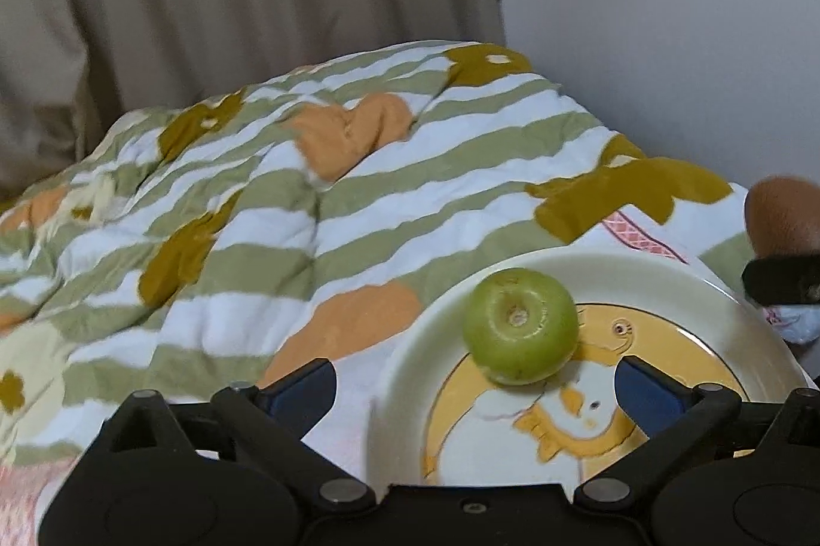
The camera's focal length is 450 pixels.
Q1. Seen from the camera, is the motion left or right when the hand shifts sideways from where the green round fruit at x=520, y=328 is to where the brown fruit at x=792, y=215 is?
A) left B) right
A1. B)

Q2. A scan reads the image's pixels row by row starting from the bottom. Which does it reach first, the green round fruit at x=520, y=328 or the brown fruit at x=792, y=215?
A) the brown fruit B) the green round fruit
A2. B)

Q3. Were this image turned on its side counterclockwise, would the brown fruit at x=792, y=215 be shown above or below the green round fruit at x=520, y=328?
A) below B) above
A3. B)

